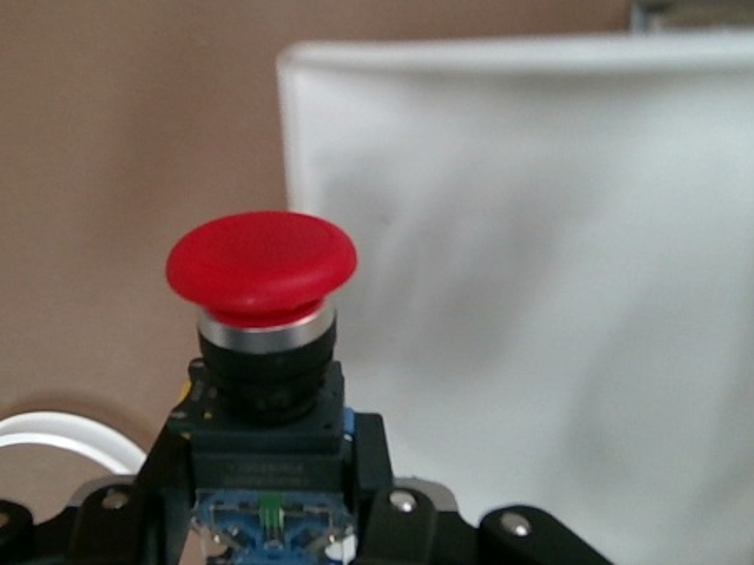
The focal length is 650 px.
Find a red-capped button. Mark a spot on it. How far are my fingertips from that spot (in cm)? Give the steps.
Where the fingertips would meet: pixel (279, 452), depth ≈ 16.4 cm
Red-capped button: pixel (256, 268), depth ≈ 13.1 cm
Forward = object depth - fingertip depth = 13.1 - 16.4 = -3.3 cm
Right of the fingertips ≈ -0.2 cm
Down from the fingertips ≈ -4.9 cm
Distance = sqrt(forward^2 + right^2 + down^2) = sqrt((-3.3)^2 + (-0.2)^2 + (-4.9)^2) = 5.9 cm
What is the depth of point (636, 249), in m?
0.28
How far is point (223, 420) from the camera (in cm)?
13.9
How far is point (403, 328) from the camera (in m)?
0.31
